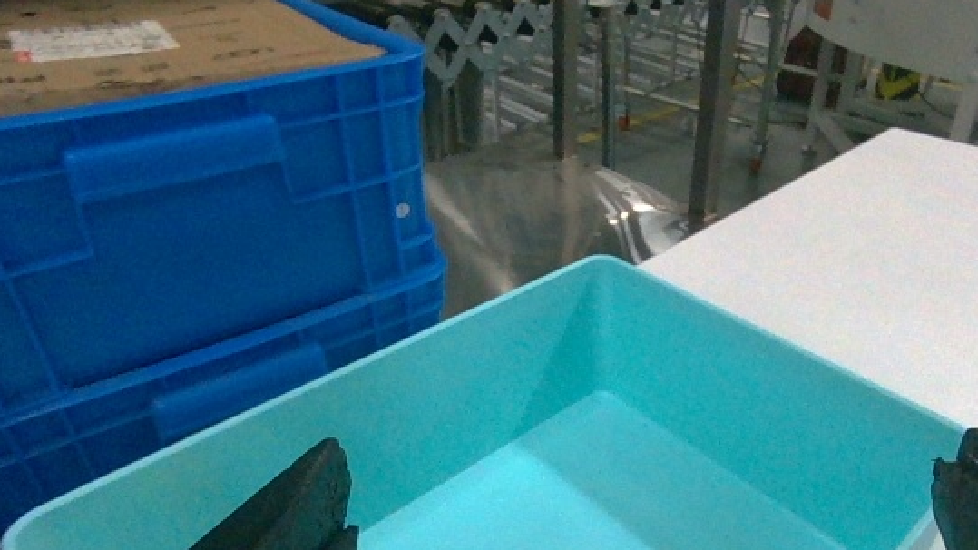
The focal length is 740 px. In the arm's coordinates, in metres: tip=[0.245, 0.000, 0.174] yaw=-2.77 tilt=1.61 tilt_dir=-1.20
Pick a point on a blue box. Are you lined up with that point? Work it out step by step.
Blue box: at (590, 520)
Where the gripper would land if lowered straight down: below the image
Offset right in the image ≈ -0.008 m
Offset up in the image ≈ 0.208 m
Image right, in the arm's axes = (cos(yaw), sin(yaw)) = (cos(-2.77), sin(-2.77)) = (-0.932, -0.363)
Image up, in the arm's axes = (-sin(yaw), cos(yaw)) = (0.363, -0.932)
Move = offset right × image right + offset up × image up = -0.008 × (-0.932, -0.363) + 0.208 × (0.363, -0.932) = (0.083, -0.191) m
Goal = tip + move = (0.245, 0.000) + (0.083, -0.191) = (0.328, -0.191) m
Length of the move = √(0.083² + (-0.191)²) = 0.208 m
Lined up (within 0.02 m)? 0.208 ≥ 0.02, so no
